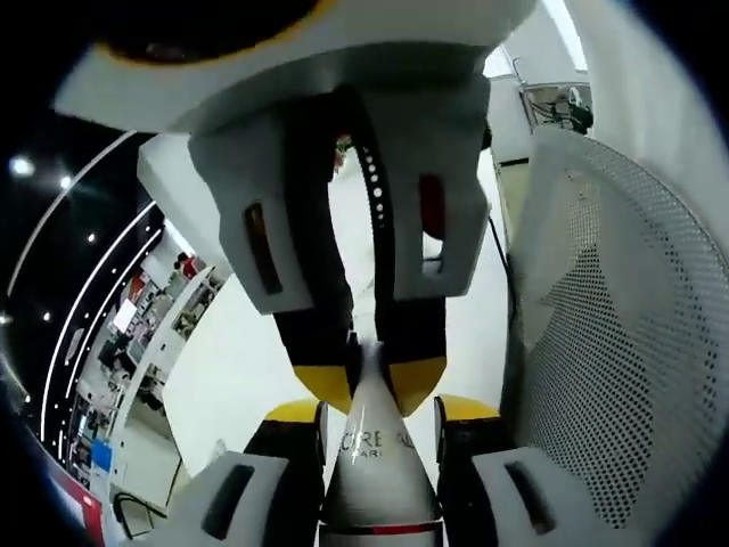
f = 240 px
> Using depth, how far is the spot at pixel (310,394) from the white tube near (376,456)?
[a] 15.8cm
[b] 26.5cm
b
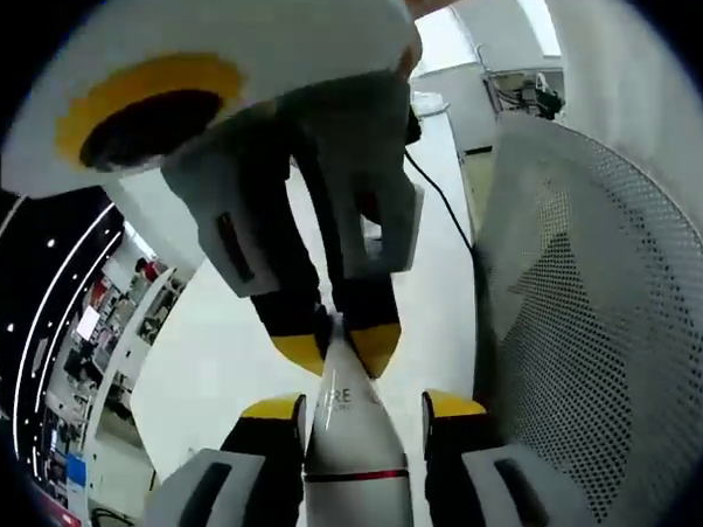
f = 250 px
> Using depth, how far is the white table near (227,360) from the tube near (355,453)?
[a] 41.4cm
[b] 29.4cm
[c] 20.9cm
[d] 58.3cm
a
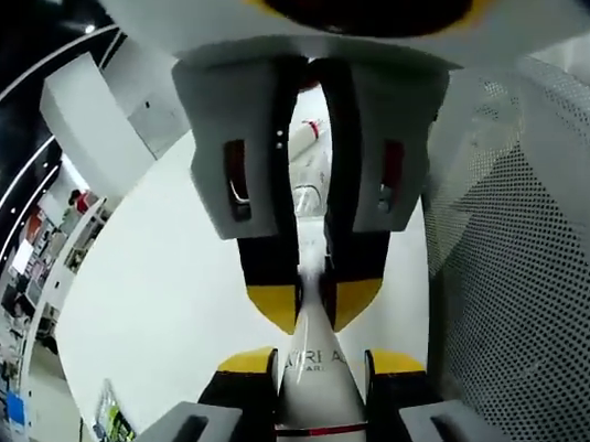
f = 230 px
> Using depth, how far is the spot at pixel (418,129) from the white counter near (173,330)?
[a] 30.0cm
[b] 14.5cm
a
